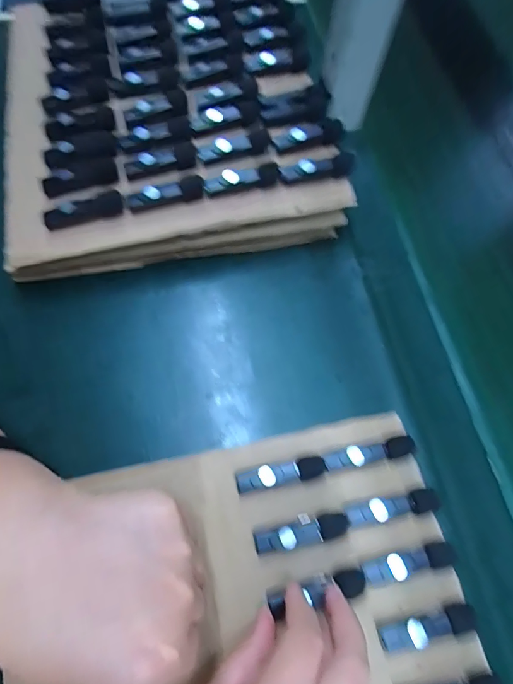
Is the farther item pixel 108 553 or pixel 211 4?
pixel 211 4

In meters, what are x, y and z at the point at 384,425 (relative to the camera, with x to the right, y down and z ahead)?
(0.098, 0.064, 0.291)

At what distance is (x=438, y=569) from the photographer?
10.06 inches

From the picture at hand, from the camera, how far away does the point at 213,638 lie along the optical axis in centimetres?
23.9

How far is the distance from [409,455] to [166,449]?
0.593 ft

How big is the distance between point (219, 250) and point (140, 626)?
0.282 m

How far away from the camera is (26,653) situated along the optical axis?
0.512 ft

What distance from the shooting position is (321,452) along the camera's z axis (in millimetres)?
287

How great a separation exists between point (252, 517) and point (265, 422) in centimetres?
7.0

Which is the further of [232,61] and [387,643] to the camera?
[232,61]

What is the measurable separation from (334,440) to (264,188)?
0.710ft

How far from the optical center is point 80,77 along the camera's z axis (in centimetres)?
36.4

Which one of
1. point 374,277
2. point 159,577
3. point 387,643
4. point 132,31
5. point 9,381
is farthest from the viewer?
point 132,31

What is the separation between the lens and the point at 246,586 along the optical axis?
0.259 m

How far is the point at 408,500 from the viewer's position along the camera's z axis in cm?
26.9

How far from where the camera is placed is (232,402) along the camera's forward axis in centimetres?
31.2

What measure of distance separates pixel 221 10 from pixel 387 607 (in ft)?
1.824

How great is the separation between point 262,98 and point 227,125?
0.041 meters

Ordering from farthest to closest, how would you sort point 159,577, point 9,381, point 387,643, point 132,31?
point 132,31 > point 9,381 > point 387,643 > point 159,577

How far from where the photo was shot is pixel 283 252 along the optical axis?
36.4 centimetres

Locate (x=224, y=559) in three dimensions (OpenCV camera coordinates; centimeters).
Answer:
(-2.2, 15.1, 26.5)

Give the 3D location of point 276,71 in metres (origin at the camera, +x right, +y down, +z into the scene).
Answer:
(0.020, -0.272, 0.389)

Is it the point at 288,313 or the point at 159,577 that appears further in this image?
the point at 288,313
